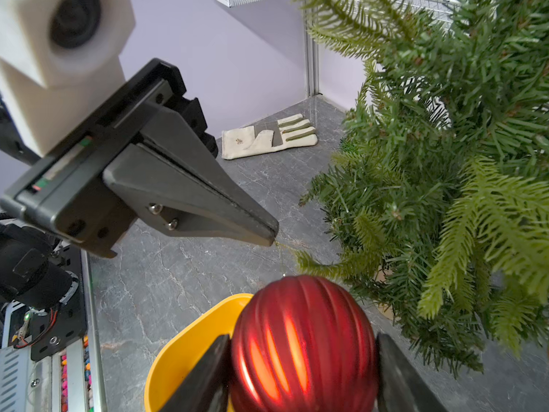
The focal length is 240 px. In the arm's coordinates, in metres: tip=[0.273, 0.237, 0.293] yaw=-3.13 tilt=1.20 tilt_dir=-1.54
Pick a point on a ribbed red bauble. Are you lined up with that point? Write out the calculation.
Ribbed red bauble: pixel (303, 388)
Going straight down, the gripper lands at: (300, 351)
Offset right in the image ≈ 0.002 m
Offset up in the image ≈ -0.014 m
Image right, in the arm's axes = (cos(yaw), sin(yaw)) = (cos(-3.13), sin(-3.13)) = (-1.000, -0.012)
Image up, in the arm's axes = (-sin(yaw), cos(yaw)) = (0.012, -1.000)
Move = offset right · image right + offset up · image up = 0.002 · (-1.000, -0.012) + (-0.014) · (0.012, -1.000) = (-0.002, 0.014) m
New position = tip + move = (0.273, 0.237) + (-0.002, 0.014) = (0.271, 0.251) m
Distance to move = √((-0.002)² + 0.014²) = 0.014 m
Lined up (within 0.02 m)? 0.014 < 0.02, so yes
